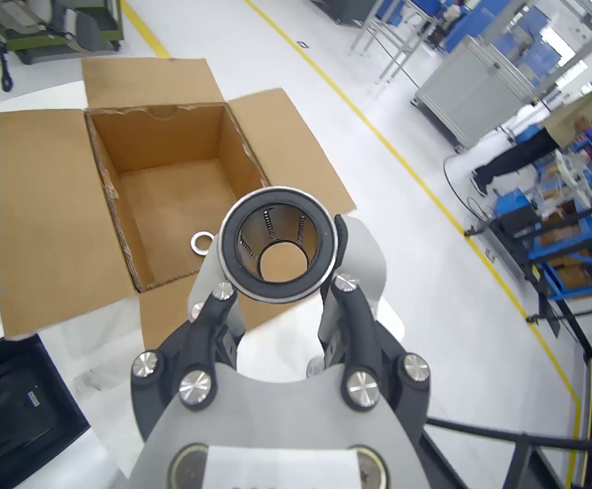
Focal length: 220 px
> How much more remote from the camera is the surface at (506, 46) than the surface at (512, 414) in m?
0.78 metres
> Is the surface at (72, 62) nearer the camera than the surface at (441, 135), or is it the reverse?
the surface at (72, 62)
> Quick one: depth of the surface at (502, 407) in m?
1.28 metres
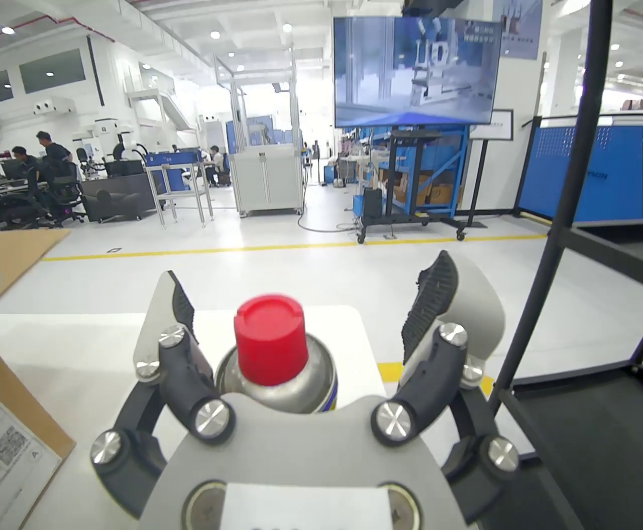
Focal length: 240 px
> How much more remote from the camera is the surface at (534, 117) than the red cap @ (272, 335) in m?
2.25 metres
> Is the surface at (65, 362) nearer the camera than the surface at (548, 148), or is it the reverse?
the surface at (65, 362)
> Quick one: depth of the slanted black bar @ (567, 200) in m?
0.30 metres
